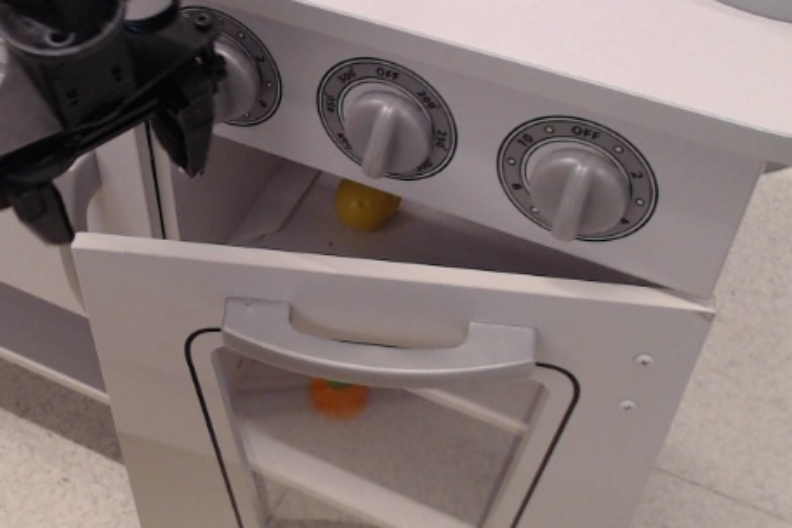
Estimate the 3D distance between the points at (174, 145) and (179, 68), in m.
0.045
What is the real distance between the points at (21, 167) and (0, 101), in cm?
2.3
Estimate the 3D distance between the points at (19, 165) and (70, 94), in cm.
3.8
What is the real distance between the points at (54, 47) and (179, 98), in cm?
7.4
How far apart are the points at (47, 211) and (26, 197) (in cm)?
1.5
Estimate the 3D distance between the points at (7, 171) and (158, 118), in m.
0.074
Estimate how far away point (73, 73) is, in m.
0.326
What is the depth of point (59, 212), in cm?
37.5
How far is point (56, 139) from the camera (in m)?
0.365
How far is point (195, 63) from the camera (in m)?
0.369
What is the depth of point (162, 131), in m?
0.413
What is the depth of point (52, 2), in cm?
29.4
